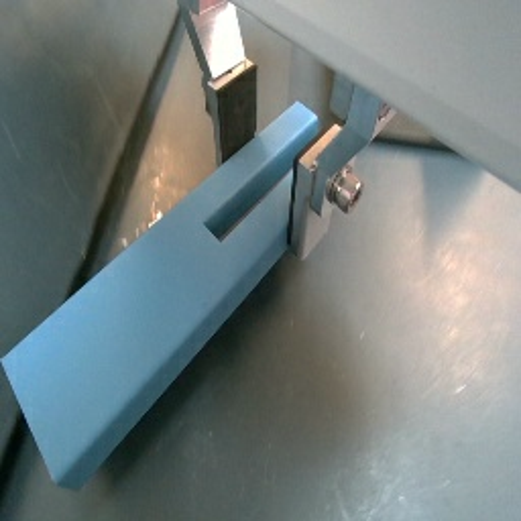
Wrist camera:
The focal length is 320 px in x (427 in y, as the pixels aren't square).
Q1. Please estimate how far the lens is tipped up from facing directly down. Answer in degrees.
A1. 35

